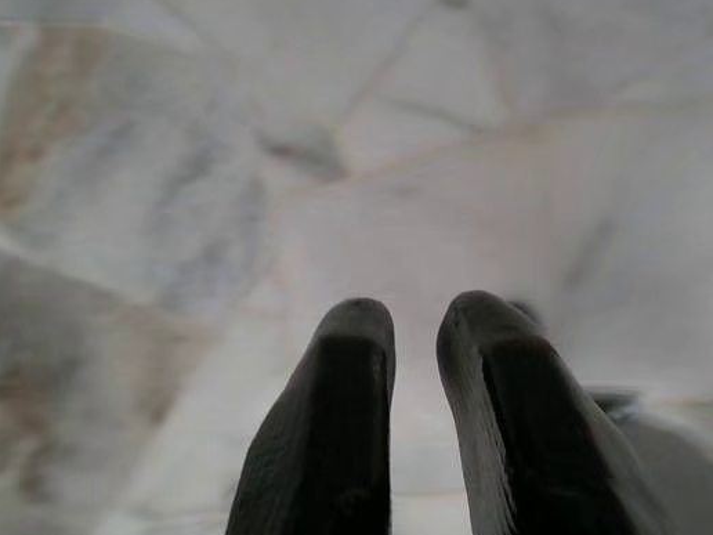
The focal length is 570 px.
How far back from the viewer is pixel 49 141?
85.9 cm

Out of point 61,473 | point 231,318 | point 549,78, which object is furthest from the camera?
point 61,473

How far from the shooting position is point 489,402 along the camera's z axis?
6.6cm

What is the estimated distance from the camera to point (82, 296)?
84.6cm

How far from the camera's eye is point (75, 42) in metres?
0.854

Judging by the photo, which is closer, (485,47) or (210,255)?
(485,47)

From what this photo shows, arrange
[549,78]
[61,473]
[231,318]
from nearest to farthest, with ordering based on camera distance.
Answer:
[549,78] < [231,318] < [61,473]

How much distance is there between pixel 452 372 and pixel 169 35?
2.801 ft

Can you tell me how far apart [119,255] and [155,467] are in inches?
12.37

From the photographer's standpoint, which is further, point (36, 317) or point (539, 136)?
point (36, 317)

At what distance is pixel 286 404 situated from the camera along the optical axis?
0.069 metres

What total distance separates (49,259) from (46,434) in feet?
0.881

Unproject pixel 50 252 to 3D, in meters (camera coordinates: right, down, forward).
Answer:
(-0.457, -0.022, 0.859)

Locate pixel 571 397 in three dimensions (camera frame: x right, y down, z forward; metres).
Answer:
(0.025, 0.015, 0.064)

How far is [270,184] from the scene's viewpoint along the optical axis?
2.316 ft

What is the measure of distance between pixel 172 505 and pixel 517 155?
681mm

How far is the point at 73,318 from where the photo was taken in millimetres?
852

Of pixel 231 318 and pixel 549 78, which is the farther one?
pixel 231 318

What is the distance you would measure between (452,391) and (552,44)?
62.1cm

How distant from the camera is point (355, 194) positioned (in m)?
0.666

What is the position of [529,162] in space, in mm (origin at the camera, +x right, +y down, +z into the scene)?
(193, -117, 621)

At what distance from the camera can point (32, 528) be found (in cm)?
88.1

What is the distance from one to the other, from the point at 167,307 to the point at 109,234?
14.4cm
